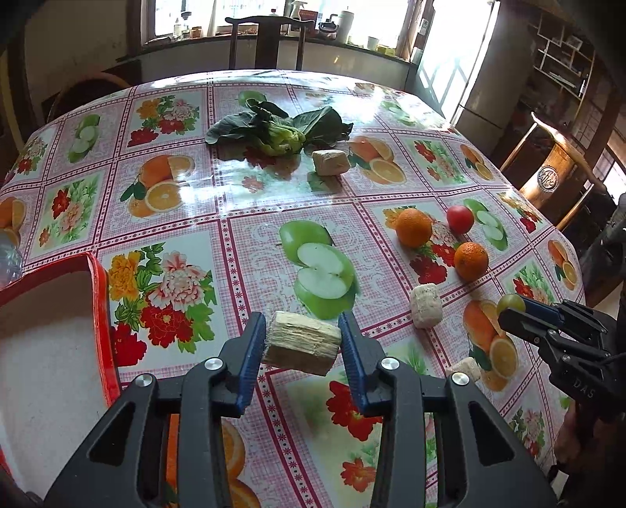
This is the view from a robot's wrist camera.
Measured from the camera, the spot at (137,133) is 0.221 metres away.
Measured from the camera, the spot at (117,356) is 0.113 metres away.
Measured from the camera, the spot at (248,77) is 0.300 metres away.
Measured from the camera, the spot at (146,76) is 0.882 metres away.
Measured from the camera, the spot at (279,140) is 0.227 metres away.
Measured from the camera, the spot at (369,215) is 0.218 metres away.
